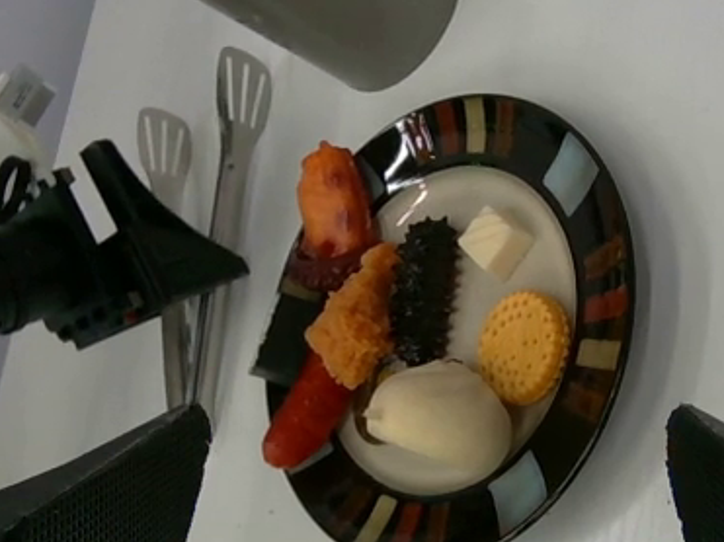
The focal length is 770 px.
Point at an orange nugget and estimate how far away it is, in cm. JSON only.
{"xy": [348, 334], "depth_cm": 34.9}
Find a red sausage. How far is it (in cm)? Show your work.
Location: (315, 406)
Edges: (282, 403), (331, 431)
Span in the image = √((331 - 282)² + (431 - 403)²) = 56 px
Actual span ≈ 2.8 cm
Depth = focal length × actual span / span in the image = 770 × 2.8 / 56 = 38.5 cm
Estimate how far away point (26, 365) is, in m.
0.715
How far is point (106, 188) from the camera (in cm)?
43.0
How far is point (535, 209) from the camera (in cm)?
34.5
